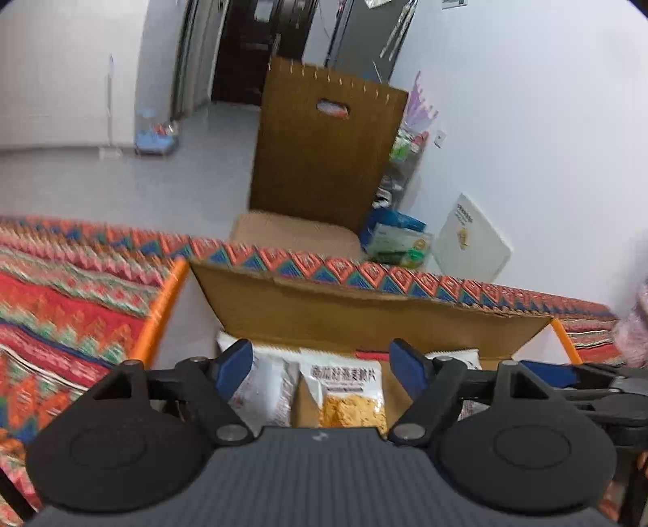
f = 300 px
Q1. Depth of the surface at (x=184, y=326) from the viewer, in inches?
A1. 6.1 in

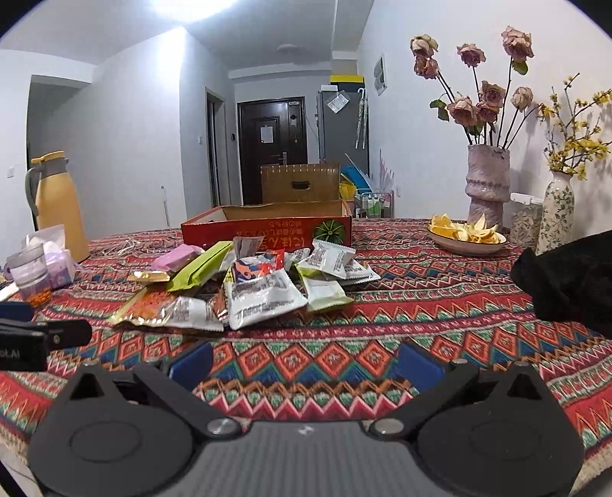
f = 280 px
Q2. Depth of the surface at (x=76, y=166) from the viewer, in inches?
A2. 98.9 in

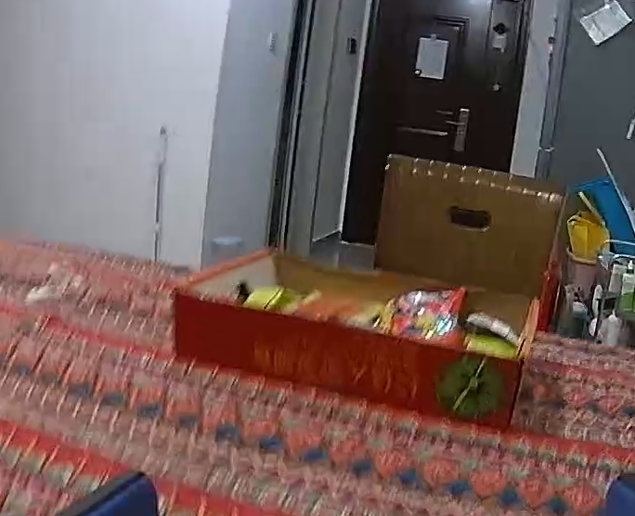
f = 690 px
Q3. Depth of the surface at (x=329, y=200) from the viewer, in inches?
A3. 193.3 in

